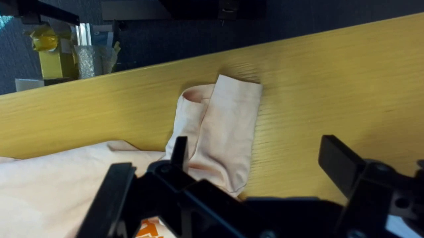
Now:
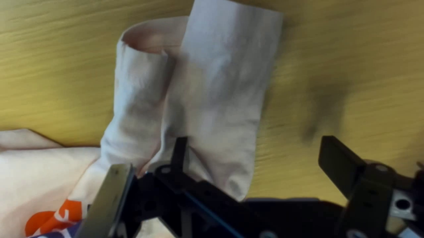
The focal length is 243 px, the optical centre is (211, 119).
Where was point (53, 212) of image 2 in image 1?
hidden
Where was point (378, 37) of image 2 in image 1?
[317, 94]
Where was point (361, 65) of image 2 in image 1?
[310, 109]
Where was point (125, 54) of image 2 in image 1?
[183, 103]
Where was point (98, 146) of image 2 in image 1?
[163, 150]
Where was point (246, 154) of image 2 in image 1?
[245, 158]
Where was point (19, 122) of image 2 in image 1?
[120, 136]
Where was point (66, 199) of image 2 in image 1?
hidden
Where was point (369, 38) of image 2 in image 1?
[312, 95]
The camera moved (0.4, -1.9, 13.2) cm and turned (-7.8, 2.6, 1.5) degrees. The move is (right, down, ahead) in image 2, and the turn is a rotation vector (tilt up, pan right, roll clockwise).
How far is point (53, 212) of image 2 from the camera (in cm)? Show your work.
Match in image 1: hidden, so can't triangulate
Depth by eye ~ 18.9 cm
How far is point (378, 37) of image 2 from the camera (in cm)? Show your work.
Match in image 1: (317, 94)
Lens distortion: small
Corrected for the turn = (317, 94) rotated by (7.8, -2.6, -1.5) degrees = (305, 58)
Disparity in x = 305 - 378 = -73 px
Pixels from centre = 305 - 211 = 94 px
Depth = (focal length * move right - pixels from centre * move ahead) / disparity = (243 * 0.4 - 94 * 13.2) / (-73) = (97.2 - 1240.8) / (-73) = -1143.6 / (-73) = 15.7 cm
